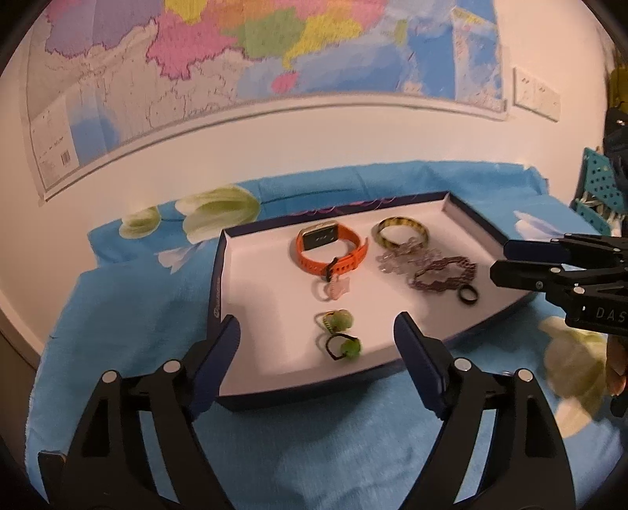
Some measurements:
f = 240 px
- true width of the orange watch (cm): 7
- depth reading for the orange watch (cm): 25
